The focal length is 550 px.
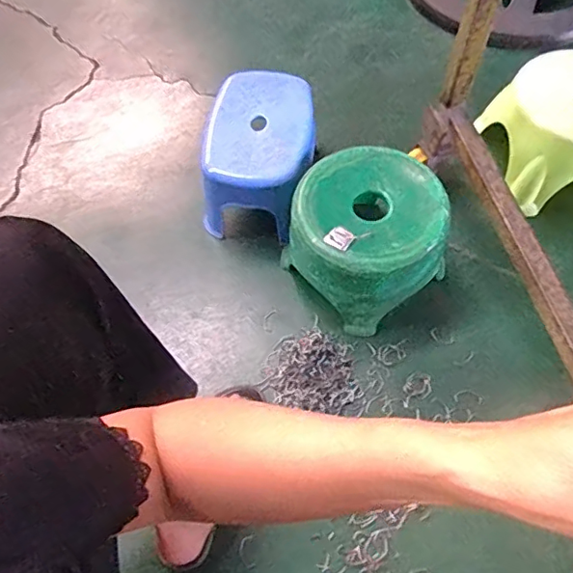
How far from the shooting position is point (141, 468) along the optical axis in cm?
30.0

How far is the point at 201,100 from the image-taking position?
1088 millimetres

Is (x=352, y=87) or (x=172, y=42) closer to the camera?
(x=352, y=87)

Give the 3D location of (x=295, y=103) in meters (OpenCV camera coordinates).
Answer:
(0.014, -0.286, 0.858)

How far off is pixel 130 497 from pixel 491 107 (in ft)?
3.099

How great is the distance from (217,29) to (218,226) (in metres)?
0.573

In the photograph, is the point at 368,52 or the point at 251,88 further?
the point at 368,52

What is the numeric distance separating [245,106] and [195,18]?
0.489 meters

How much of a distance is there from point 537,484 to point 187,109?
101.6 cm

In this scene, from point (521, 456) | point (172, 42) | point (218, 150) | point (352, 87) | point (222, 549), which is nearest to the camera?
point (521, 456)

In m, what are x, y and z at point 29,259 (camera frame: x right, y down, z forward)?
(-0.198, -0.021, 0.423)

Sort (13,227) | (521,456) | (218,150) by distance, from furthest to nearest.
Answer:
(218,150), (13,227), (521,456)

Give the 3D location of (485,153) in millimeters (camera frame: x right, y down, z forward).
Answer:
(296, -197, 814)

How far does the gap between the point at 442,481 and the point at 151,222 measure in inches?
30.86

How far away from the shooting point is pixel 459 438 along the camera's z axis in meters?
0.234

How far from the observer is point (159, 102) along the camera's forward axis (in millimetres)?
1085

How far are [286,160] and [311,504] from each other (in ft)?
2.000

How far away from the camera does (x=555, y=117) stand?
2.982 feet

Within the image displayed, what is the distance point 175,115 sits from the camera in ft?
3.512

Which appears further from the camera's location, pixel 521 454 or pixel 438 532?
pixel 438 532

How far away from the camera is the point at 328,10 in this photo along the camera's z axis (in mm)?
1255

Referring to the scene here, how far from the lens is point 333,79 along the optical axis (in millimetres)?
1124

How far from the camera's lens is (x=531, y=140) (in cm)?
87.1
